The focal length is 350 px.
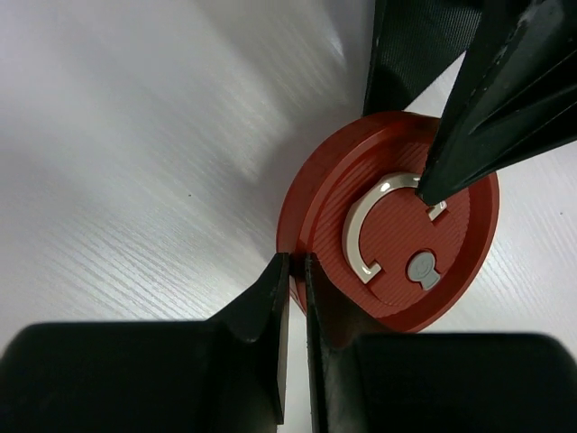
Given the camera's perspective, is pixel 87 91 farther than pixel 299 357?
No

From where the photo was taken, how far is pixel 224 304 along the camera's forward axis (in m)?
0.197

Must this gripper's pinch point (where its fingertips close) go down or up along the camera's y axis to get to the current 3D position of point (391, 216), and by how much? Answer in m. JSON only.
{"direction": "up", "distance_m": 0.020}

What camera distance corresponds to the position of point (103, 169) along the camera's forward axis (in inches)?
6.32

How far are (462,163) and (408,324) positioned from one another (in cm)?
9.4

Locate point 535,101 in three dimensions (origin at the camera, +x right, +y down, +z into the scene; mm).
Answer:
(79, -37, 113)

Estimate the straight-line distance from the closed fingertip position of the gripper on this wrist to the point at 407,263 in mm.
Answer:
59

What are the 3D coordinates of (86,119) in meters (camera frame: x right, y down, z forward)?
(-0.091, -0.043, 0.153)

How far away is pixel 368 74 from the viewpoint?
0.572 ft

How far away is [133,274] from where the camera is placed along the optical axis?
17.8 centimetres

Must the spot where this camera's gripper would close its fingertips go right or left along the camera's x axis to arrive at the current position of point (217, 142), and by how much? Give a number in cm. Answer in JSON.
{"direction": "left", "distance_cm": 3.8}

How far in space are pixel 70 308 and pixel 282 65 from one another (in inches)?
6.26

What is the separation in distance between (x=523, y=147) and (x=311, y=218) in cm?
8.3

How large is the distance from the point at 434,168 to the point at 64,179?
0.158 metres

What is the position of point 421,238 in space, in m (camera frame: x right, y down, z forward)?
(0.062, 0.010, 0.168)

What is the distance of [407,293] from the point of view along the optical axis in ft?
0.585

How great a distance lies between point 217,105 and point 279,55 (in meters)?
0.039

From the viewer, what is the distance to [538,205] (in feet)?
0.805

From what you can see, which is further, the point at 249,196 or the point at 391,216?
the point at 249,196

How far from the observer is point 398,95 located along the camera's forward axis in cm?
18.0

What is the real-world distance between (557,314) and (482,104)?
0.262m

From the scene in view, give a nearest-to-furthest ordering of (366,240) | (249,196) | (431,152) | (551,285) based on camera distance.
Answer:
(431,152) → (366,240) → (249,196) → (551,285)

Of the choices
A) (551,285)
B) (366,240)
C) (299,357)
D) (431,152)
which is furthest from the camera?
(551,285)

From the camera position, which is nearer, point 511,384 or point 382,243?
point 511,384

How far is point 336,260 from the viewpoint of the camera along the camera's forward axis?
0.520 feet

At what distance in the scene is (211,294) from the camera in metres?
0.193

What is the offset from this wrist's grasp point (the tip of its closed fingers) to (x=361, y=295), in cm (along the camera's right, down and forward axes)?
(3.2, 1.9, 2.2)
